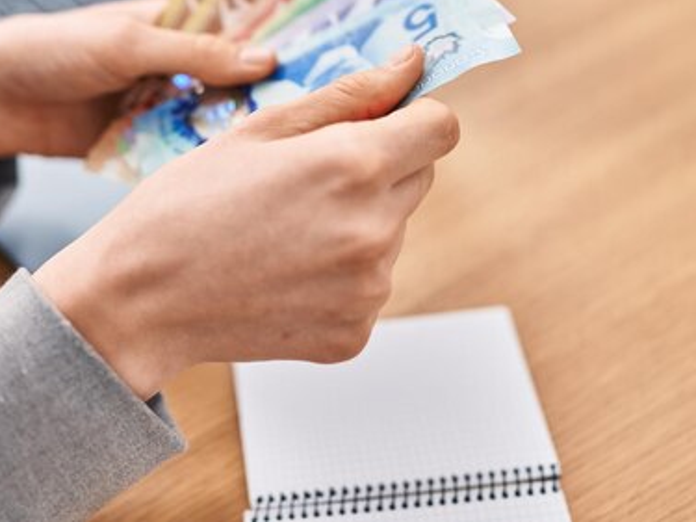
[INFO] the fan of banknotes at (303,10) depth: 62.0 centimetres
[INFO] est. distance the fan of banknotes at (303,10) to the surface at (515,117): 11.5 centimetres
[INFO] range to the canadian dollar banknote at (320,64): 59.6 centimetres
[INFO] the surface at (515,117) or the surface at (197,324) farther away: The surface at (515,117)
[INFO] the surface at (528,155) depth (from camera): 67.0 centimetres
